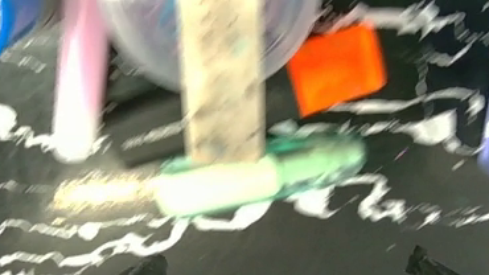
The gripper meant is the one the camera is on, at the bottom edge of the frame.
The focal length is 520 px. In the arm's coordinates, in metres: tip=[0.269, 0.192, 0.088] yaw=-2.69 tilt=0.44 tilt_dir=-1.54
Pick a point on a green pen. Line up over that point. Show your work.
Green pen: at (262, 176)
Spot straight below the gripper: (255, 175)
Error right in the image ≈ 0.003 m
Error up in the image ≈ 0.000 m
Image right, in the arm's axes = (cos(yaw), sin(yaw)) = (cos(-2.69), sin(-2.69)) = (-0.900, -0.436)
Image up, in the arm's axes = (-sin(yaw), cos(yaw)) = (0.436, -0.900)
Move = error right × image right + error up × image up = 0.003 × (-0.900, -0.436) + 0.000 × (0.436, -0.900) = (-0.003, -0.001) m
Target = tip + move = (0.269, 0.192) + (-0.003, -0.001) = (0.266, 0.191) m
Distance to move = √((-0.003)² + (-0.001)²) = 0.003 m
Lined up already (within 0.02 m)? 0.003 < 0.02, so yes
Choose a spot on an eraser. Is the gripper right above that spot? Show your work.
Eraser: at (218, 57)
Spot straight below the gripper: (255, 175)
Error right in the image ≈ -0.014 m
Error up in the image ≈ 0.058 m
Image right, in the arm's axes = (cos(yaw), sin(yaw)) = (cos(-2.69), sin(-2.69)) = (-0.900, -0.436)
Image up, in the arm's axes = (-sin(yaw), cos(yaw)) = (0.436, -0.900)
Move = error right × image right + error up × image up = -0.014 × (-0.900, -0.436) + 0.058 × (0.436, -0.900) = (0.038, -0.046) m
Target = tip + move = (0.269, 0.192) + (0.038, -0.046) = (0.307, 0.146) m
Distance to move = √(0.038² + (-0.046)²) = 0.060 m
Lined up (within 0.02 m)? 0.060 ≥ 0.02, so no
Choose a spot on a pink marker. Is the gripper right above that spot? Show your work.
Pink marker: at (82, 25)
Spot straight below the gripper: (255, 175)
Error right in the image ≈ -0.054 m
Error up in the image ≈ 0.062 m
Image right, in the arm's axes = (cos(yaw), sin(yaw)) = (cos(-2.69), sin(-2.69)) = (-0.900, -0.436)
Image up, in the arm's axes = (-sin(yaw), cos(yaw)) = (0.436, -0.900)
Move = error right × image right + error up × image up = -0.054 × (-0.900, -0.436) + 0.062 × (0.436, -0.900) = (0.076, -0.032) m
Target = tip + move = (0.269, 0.192) + (0.076, -0.032) = (0.345, 0.160) m
Distance to move = √(0.076² + (-0.032)²) = 0.082 m
Lined up (within 0.02 m)? 0.082 ≥ 0.02, so no
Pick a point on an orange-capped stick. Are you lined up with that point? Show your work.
Orange-capped stick: at (338, 68)
Spot straight below the gripper: (255, 175)
Error right in the image ≈ 0.032 m
Error up in the image ≈ 0.042 m
Image right, in the arm's axes = (cos(yaw), sin(yaw)) = (cos(-2.69), sin(-2.69)) = (-0.900, -0.436)
Image up, in the arm's axes = (-sin(yaw), cos(yaw)) = (0.436, -0.900)
Move = error right × image right + error up × image up = 0.032 × (-0.900, -0.436) + 0.042 × (0.436, -0.900) = (-0.010, -0.052) m
Target = tip + move = (0.269, 0.192) + (-0.010, -0.052) = (0.259, 0.140) m
Distance to move = √((-0.010)² + (-0.052)²) = 0.053 m
Lined up (within 0.02 m)? 0.053 ≥ 0.02, so no
